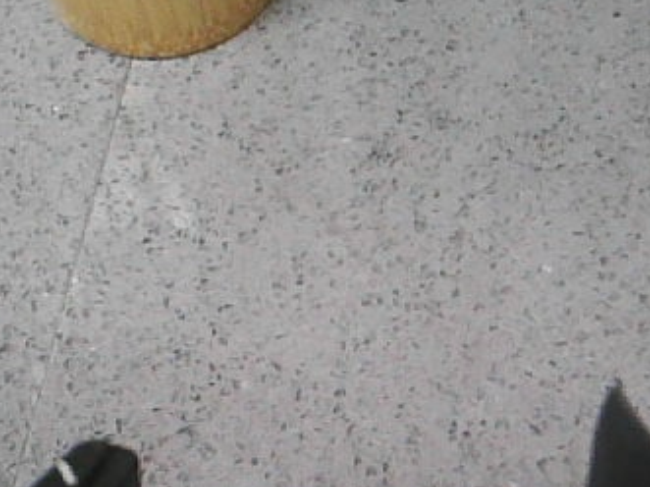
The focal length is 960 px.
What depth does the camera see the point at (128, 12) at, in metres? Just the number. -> 0.296
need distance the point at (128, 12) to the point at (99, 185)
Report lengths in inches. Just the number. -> 2.1
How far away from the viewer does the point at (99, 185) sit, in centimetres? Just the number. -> 29.2
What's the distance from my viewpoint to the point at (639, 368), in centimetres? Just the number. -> 25.8
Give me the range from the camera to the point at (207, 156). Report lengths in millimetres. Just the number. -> 295
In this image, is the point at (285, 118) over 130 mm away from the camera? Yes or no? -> Yes.
